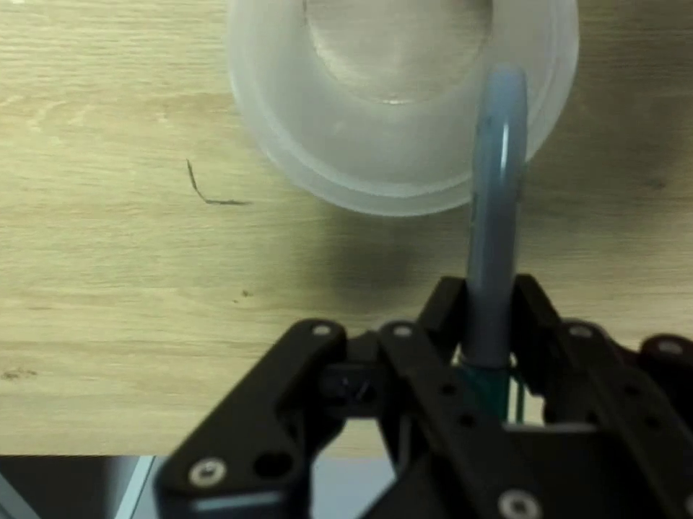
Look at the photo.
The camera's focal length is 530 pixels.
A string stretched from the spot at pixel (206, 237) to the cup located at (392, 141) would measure 13.2 cm.
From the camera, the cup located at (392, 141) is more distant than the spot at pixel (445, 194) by 3.0 cm.
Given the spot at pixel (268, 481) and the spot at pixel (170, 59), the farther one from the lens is the spot at pixel (170, 59).
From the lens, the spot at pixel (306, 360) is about 11.4 cm away.
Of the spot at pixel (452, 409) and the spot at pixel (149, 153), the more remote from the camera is the spot at pixel (149, 153).
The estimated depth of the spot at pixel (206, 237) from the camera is 30.7 cm.
